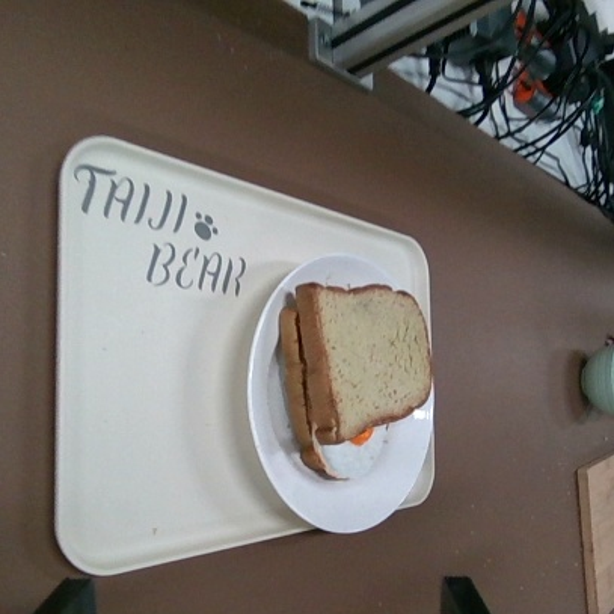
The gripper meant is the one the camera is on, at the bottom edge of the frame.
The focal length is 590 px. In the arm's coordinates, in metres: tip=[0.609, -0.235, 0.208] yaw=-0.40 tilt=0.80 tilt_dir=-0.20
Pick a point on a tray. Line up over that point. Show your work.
Tray: at (175, 249)
Spot straight below the gripper: (12, 503)
Offset right in the image ≈ 0.104 m
Offset up in the image ≈ 0.157 m
Image right, in the arm's axes = (cos(yaw), sin(yaw)) = (cos(-0.40), sin(-0.40)) = (0.921, -0.389)
Image up, in the arm's axes = (-sin(yaw), cos(yaw)) = (0.389, 0.921)
Move = offset right * image right + offset up * image up = 0.104 * (0.921, -0.389) + 0.157 * (0.389, 0.921) = (0.157, 0.104) m
Goal = tip + move = (0.609, -0.235) + (0.157, 0.104) = (0.766, -0.131) m
Distance to move = sqrt(0.157^2 + 0.104^2) = 0.188 m
Lined up already (within 0.02 m)? 0.188 >= 0.02, so no
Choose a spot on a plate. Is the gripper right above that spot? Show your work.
Plate: at (337, 506)
Spot straight below the gripper: (12, 503)
Offset right in the image ≈ 0.246 m
Offset up in the image ≈ -0.033 m
Image right, in the arm's axes = (cos(yaw), sin(yaw)) = (cos(-0.40), sin(-0.40)) = (0.921, -0.389)
Image up, in the arm's axes = (-sin(yaw), cos(yaw)) = (0.389, 0.921)
Move = offset right * image right + offset up * image up = 0.246 * (0.921, -0.389) + (-0.033) * (0.389, 0.921) = (0.214, -0.126) m
Goal = tip + move = (0.609, -0.235) + (0.214, -0.126) = (0.823, -0.361) m
Distance to move = sqrt(0.214^2 + (-0.126)^2) = 0.248 m
Lined up (within 0.02 m)? 0.248 >= 0.02, so no
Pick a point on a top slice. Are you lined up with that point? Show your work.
Top slice: at (364, 335)
Spot straight below the gripper: (12, 503)
Offset right in the image ≈ 0.229 m
Offset up in the image ≈ 0.101 m
Image right, in the arm's axes = (cos(yaw), sin(yaw)) = (cos(-0.40), sin(-0.40)) = (0.921, -0.389)
Image up, in the arm's axes = (-sin(yaw), cos(yaw)) = (0.389, 0.921)
Move = offset right * image right + offset up * image up = 0.229 * (0.921, -0.389) + 0.101 * (0.389, 0.921) = (0.250, 0.004) m
Goal = tip + move = (0.609, -0.235) + (0.250, 0.004) = (0.859, -0.231) m
Distance to move = sqrt(0.250^2 + 0.004^2) = 0.250 m
Lined up (within 0.02 m)? 0.250 >= 0.02, so no
